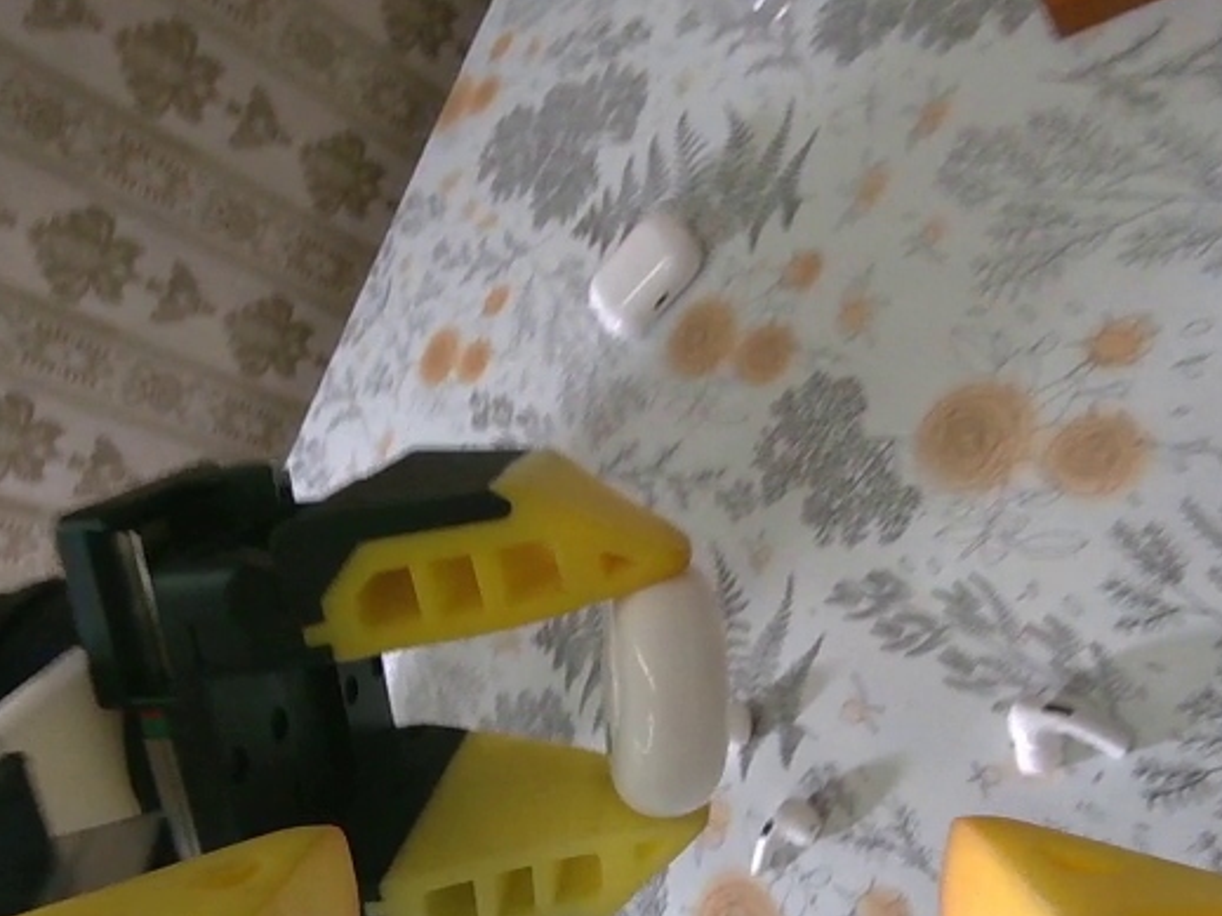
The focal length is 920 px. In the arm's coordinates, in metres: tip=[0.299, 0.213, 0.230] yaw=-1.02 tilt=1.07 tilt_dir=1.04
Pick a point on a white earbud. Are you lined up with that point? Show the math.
White earbud: pixel (1041, 728)
Going straight down, the gripper lands at: (1179, 907)
Offset right in the image ~ -0.022 m
Offset up in the image ~ 0.049 m
Image right, in the arm's axes = (cos(yaw), sin(yaw)) = (cos(-1.02), sin(-1.02)) = (0.523, -0.852)
Image up, in the arm's axes = (-sin(yaw), cos(yaw)) = (0.852, 0.523)
Move = offset right * image right + offset up * image up = -0.022 * (0.523, -0.852) + 0.049 * (0.852, 0.523) = (0.030, 0.044) m
Goal = tip + move = (0.299, 0.213) + (0.030, 0.044) = (0.329, 0.257) m
Length of the move = sqrt(0.030**2 + 0.044**2) = 0.053 m
Lined up (within 0.02 m)? 0.053 >= 0.02, so no
